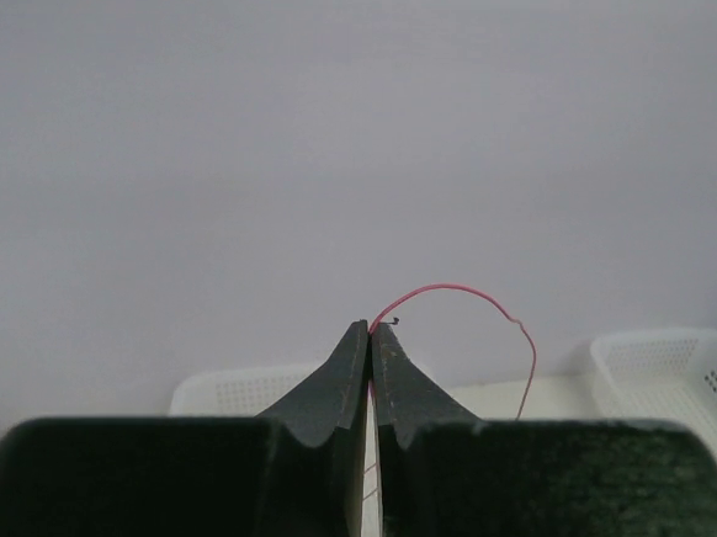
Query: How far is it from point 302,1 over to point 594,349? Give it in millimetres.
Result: 636 mm
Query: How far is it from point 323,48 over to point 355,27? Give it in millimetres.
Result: 30 mm
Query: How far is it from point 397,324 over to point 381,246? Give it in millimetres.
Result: 143 mm
